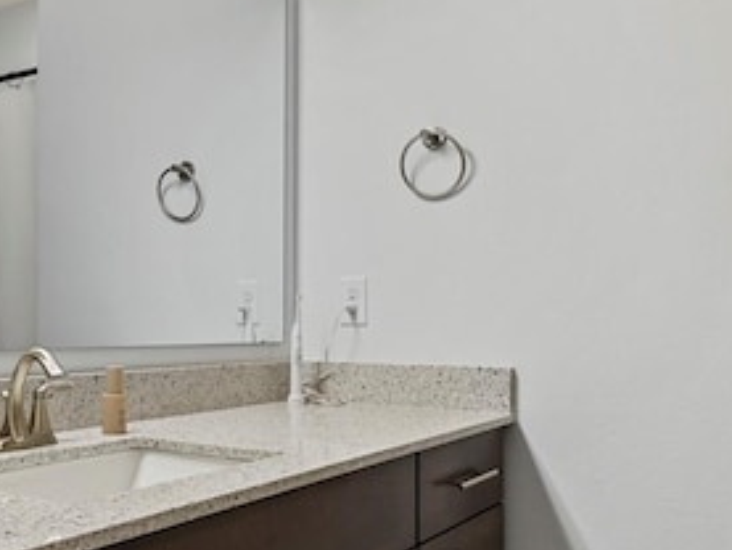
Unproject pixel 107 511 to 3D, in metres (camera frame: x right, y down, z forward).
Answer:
(-0.26, 0.24, 0.83)

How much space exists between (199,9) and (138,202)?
491mm

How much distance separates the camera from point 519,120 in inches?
74.5

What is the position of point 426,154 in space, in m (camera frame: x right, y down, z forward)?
(0.12, -0.26, 1.97)

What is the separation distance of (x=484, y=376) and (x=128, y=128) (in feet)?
2.98

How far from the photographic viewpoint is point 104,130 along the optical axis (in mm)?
1658

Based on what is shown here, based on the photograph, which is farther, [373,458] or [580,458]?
[580,458]

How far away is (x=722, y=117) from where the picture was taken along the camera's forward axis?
5.70 feet

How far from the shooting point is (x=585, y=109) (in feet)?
6.04

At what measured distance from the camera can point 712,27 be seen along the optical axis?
1.76 meters

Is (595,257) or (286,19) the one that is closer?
(595,257)

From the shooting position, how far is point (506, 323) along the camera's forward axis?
1873 millimetres

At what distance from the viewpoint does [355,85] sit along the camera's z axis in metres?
2.07

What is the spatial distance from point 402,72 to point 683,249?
713mm

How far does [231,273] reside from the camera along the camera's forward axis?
1.95 metres

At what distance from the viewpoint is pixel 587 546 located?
178cm

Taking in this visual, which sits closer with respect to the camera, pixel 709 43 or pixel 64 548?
pixel 64 548

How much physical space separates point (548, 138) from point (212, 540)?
122 centimetres

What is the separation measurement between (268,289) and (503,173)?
59 cm

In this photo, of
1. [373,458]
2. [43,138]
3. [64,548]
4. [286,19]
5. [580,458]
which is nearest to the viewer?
[64,548]

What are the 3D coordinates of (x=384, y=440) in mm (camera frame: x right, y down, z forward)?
(25, 269, 1390)

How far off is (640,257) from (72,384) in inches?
43.9

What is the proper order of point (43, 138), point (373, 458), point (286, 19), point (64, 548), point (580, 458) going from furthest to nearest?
point (286, 19)
point (580, 458)
point (43, 138)
point (373, 458)
point (64, 548)
